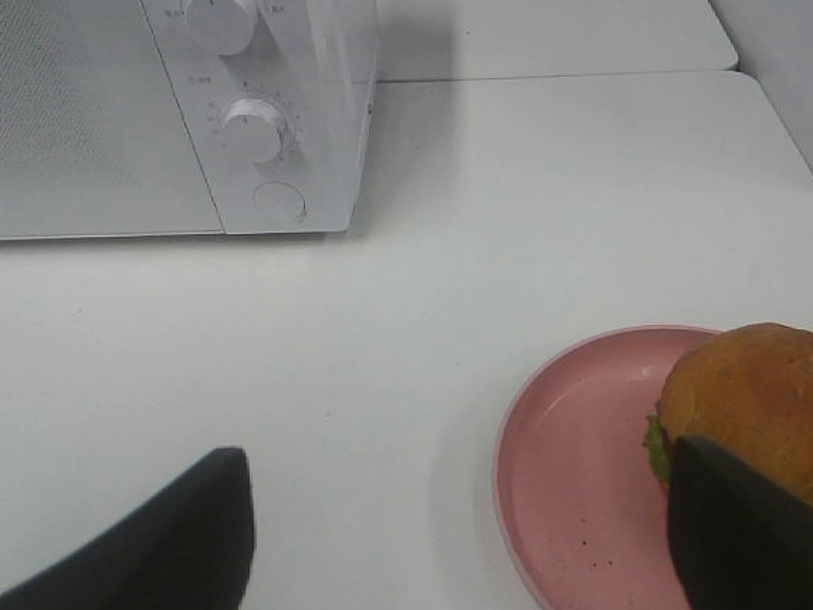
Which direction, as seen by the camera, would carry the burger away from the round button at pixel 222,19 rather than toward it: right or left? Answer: right
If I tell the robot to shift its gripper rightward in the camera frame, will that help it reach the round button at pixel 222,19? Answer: no
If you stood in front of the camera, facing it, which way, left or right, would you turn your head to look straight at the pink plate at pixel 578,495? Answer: left
